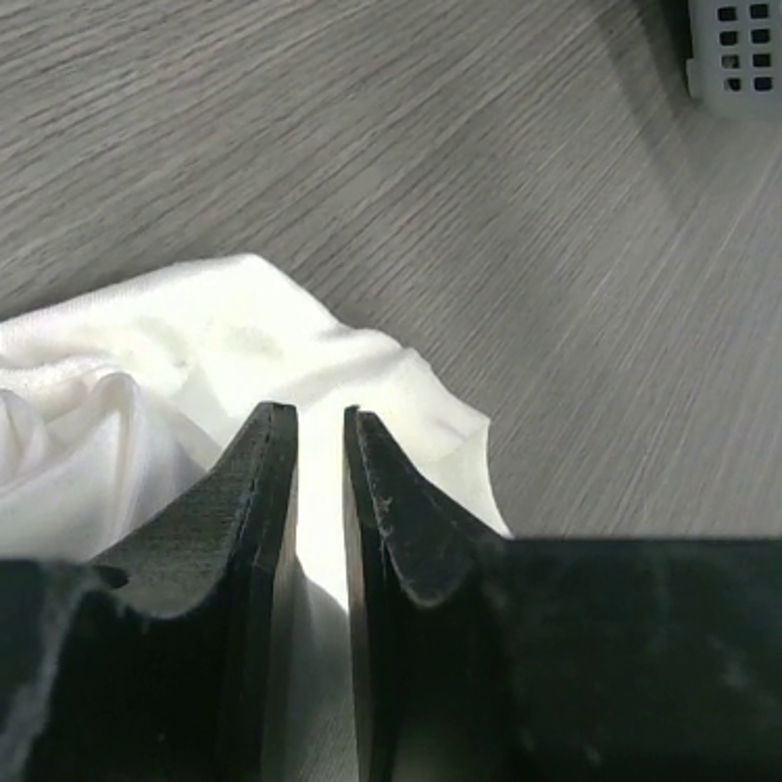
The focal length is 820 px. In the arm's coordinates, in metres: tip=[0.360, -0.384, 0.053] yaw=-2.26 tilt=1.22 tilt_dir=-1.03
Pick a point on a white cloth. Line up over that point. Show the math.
White cloth: at (76, 413)
Going straight down, the gripper lands at: (199, 442)
Error right in the image: about -0.034 m
Error up in the image: about 0.002 m
Image right, in the arm's axes = (cos(yaw), sin(yaw)) = (cos(-2.26), sin(-2.26)) = (-0.636, -0.772)
Image up, in the arm's axes = (-sin(yaw), cos(yaw)) = (0.772, -0.636)
Move = error right * image right + error up * image up = -0.034 * (-0.636, -0.772) + 0.002 * (0.772, -0.636) = (0.023, 0.025) m
New position = tip + move = (0.360, -0.384) + (0.023, 0.025) = (0.383, -0.359) m
Distance to move = sqrt(0.023^2 + 0.025^2) = 0.034 m
Lined up before moving (within 0.02 m)? 0.034 >= 0.02, so no
